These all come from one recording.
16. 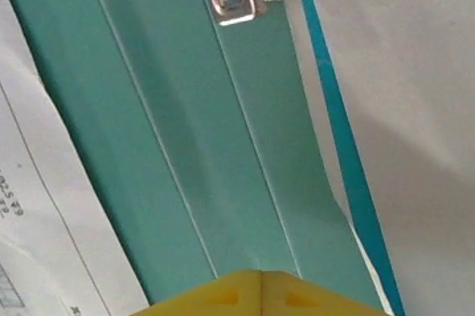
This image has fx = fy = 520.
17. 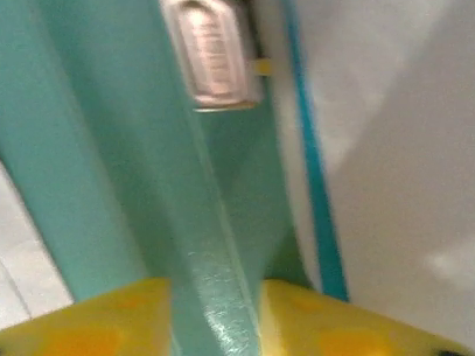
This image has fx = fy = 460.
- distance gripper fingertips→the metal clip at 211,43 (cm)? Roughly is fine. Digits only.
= 6
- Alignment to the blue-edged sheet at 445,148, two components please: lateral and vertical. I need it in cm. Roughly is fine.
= right: 3 / up: 4
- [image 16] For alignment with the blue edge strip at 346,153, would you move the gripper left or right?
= right
